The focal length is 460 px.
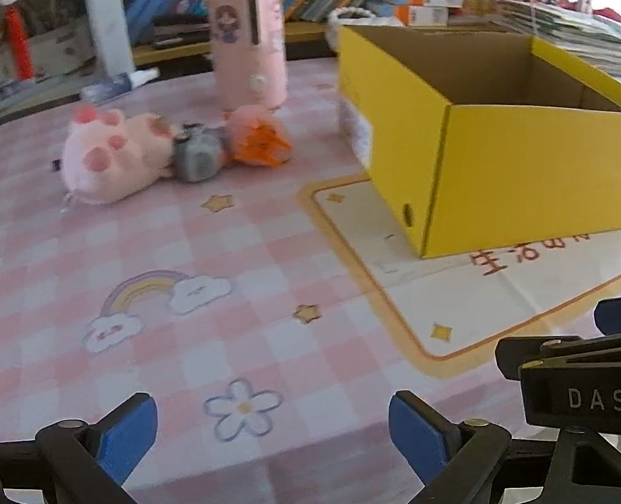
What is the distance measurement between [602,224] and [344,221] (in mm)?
234

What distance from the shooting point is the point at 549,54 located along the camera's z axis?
1.427 ft

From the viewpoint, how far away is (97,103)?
57.0cm

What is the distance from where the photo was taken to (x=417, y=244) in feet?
1.081

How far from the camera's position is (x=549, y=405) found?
0.433 ft

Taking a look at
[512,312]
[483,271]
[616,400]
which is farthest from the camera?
[483,271]

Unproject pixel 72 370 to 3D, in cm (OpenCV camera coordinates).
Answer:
(-14.4, 7.1, 24.9)

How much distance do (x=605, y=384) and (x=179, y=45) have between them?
705 millimetres

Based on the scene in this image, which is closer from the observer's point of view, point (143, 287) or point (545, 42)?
point (143, 287)

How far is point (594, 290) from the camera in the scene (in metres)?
0.307

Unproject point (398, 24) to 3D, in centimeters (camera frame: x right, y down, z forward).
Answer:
(14.8, -37.1, 68.4)

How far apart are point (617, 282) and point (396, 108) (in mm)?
222

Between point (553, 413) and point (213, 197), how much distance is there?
1.050ft

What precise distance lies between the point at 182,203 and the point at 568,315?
31.5cm

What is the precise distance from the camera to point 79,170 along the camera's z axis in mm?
338

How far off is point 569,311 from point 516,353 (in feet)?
0.493

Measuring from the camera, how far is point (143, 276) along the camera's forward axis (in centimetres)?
31.3

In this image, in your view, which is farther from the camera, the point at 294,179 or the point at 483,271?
the point at 294,179

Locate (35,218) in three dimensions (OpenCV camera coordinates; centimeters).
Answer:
(-25.1, -3.5, 37.3)

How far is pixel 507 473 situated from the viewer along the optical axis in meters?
0.084

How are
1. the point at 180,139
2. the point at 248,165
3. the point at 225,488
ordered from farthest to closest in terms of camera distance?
the point at 248,165 → the point at 180,139 → the point at 225,488

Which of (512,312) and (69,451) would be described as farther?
(512,312)

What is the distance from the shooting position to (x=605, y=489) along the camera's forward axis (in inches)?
2.42
